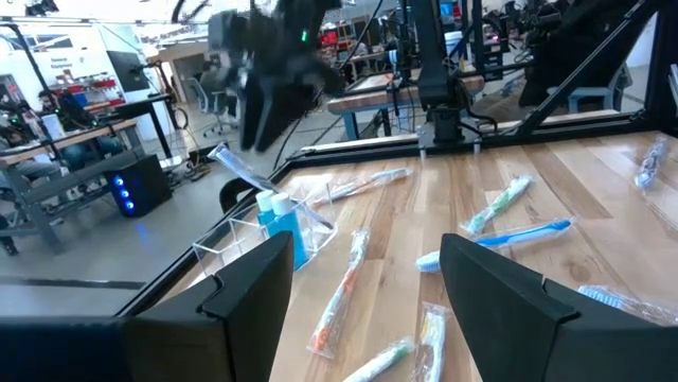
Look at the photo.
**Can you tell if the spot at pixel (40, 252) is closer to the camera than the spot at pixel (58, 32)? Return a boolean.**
true

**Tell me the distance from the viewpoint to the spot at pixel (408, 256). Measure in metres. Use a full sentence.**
The spot at pixel (408, 256) is at a depth of 0.42 metres.

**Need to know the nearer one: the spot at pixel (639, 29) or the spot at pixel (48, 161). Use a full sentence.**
Checking the spot at pixel (639, 29) against the spot at pixel (48, 161), the one with less depth is the spot at pixel (639, 29).

